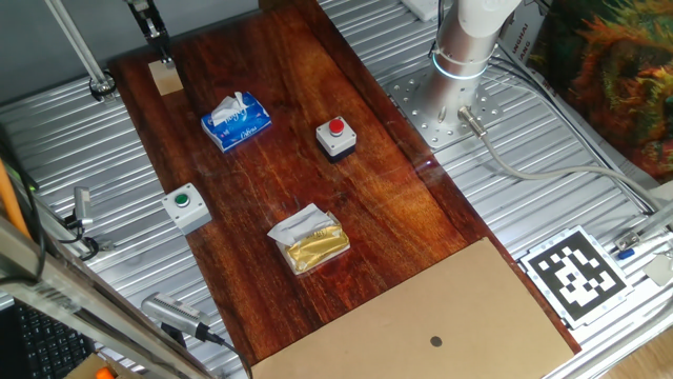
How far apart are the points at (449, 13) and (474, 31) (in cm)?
7.0
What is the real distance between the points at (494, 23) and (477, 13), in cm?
5.1
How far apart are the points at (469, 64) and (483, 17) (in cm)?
13.3
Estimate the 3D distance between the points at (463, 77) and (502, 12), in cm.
18.6
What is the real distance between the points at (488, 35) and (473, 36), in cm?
3.0
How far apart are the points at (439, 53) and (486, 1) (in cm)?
18.6
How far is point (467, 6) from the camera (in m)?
0.904
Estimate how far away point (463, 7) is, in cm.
91.2
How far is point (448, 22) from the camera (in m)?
0.994
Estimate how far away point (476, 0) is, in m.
0.888
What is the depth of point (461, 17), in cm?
94.1
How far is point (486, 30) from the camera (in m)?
0.957
